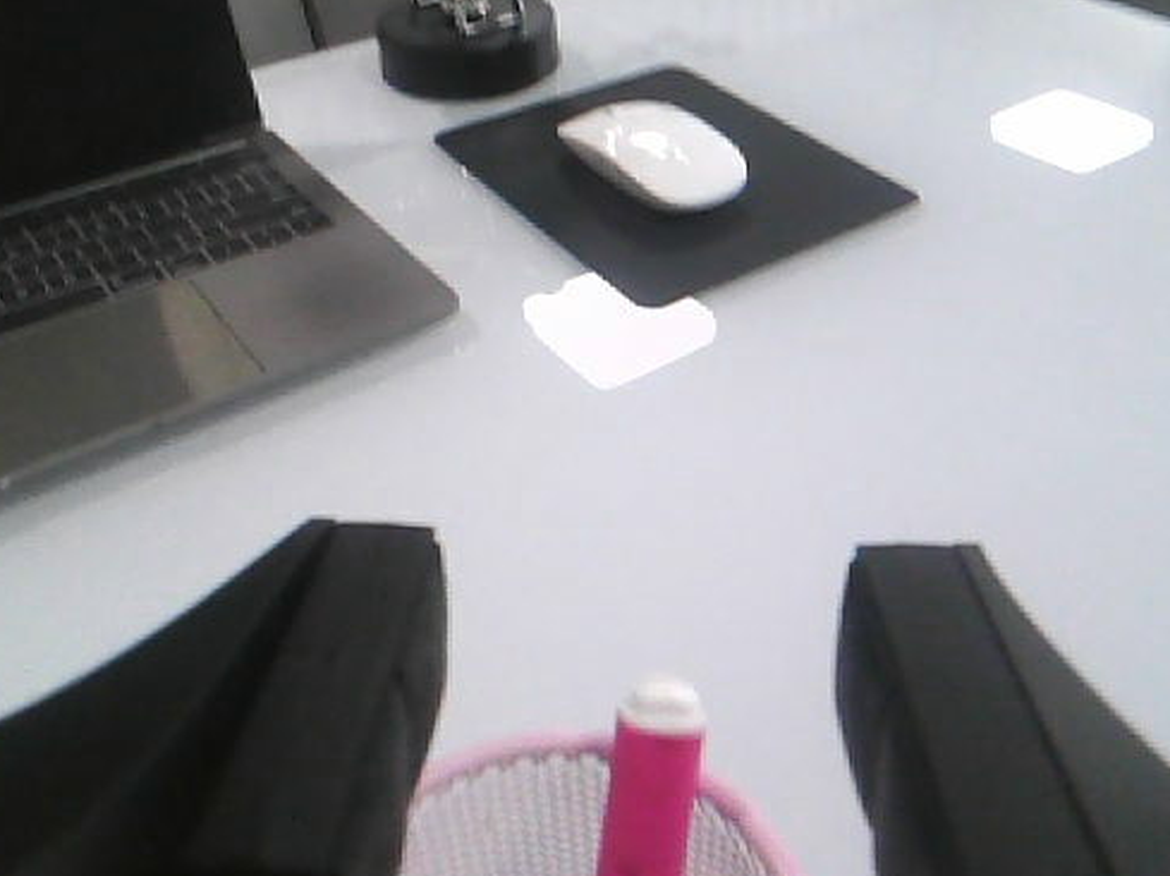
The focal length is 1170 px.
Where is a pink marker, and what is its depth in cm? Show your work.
Location: (659, 743)
Edge pixels: (606, 818), (689, 829)
Apparent span = √((689 − 606)² + (829 − 818)²) = 84 px
Real span ≈ 1.4 cm
Depth = focal length × real span / apparent span = 1170 × 1.4 / 84 = 19.5 cm
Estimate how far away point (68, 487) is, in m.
0.41
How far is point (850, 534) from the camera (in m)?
0.39
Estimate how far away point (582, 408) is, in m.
0.44
